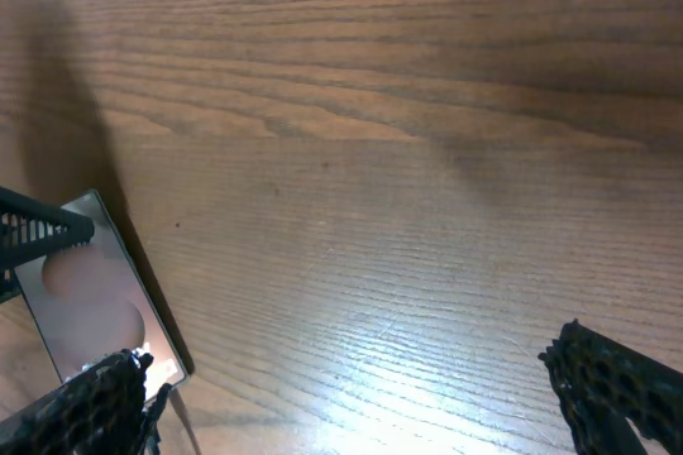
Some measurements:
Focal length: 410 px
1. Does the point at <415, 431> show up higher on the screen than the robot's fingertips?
no
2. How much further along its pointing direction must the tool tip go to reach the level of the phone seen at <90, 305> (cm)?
roughly 17.4 centimeters
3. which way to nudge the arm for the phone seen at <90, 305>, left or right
left
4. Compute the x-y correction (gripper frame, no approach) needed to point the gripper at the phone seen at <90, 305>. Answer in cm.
left by 17.9 centimeters, down by 10.6 centimeters
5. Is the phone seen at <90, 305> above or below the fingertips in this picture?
above
